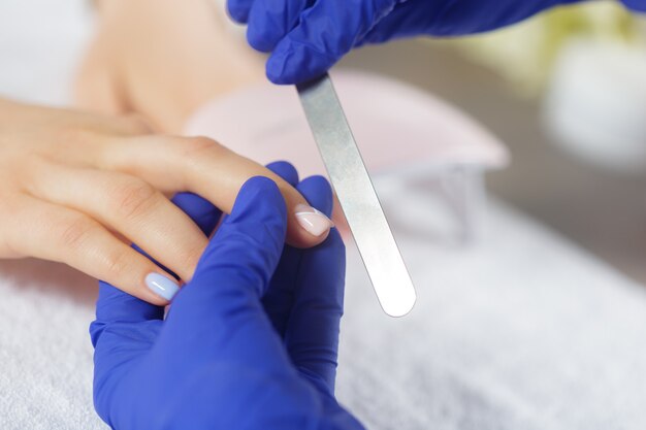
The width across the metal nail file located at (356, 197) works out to 17 millimeters.
